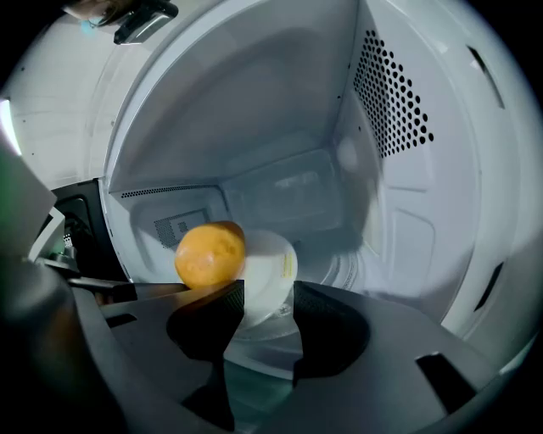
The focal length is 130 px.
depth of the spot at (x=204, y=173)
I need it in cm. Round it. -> Approximately 22 cm.
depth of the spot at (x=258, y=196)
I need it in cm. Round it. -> Approximately 31 cm.
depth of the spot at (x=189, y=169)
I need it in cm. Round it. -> Approximately 18 cm.
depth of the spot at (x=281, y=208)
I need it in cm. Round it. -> Approximately 30 cm.
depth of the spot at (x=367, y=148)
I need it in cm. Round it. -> Approximately 7 cm.
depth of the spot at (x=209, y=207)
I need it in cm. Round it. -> Approximately 30 cm.
